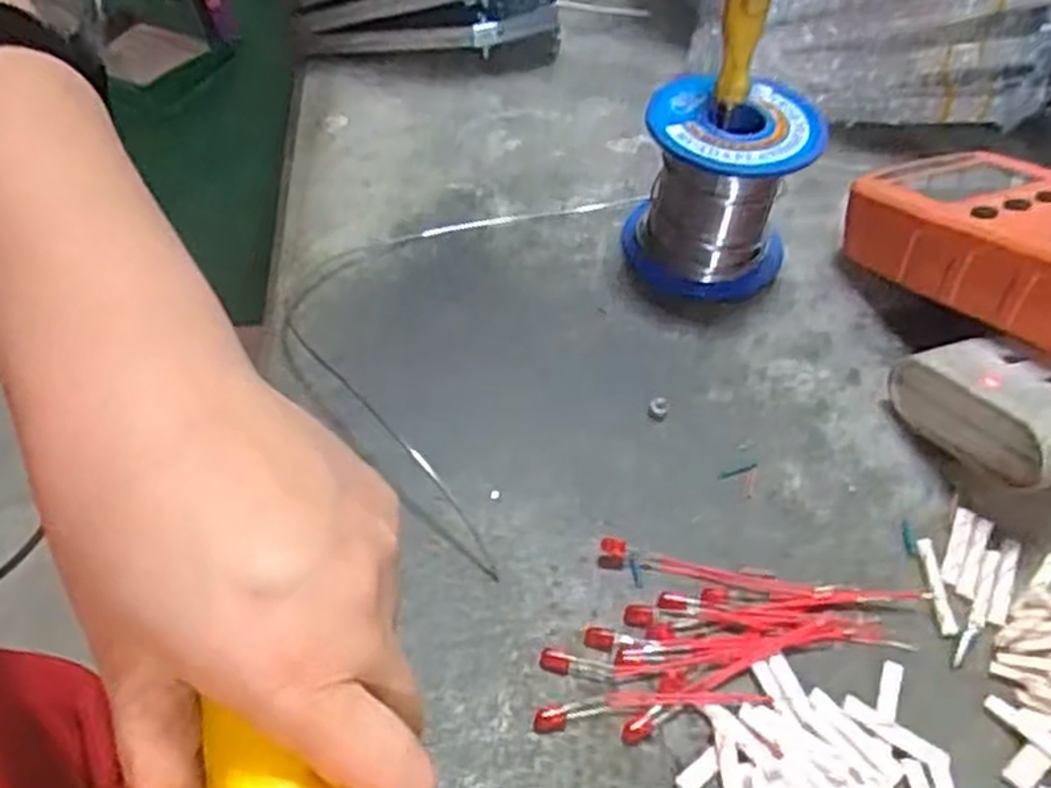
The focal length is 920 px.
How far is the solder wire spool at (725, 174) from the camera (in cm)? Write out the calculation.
Opposite edges: (710, 74), (710, 304)
Actual size: about 9.0 cm
Size in the image = 304 - 74 = 230 px
Depth = focal length * actual size / size in the image = 920 * 9.0 / 230 = 36.0 cm
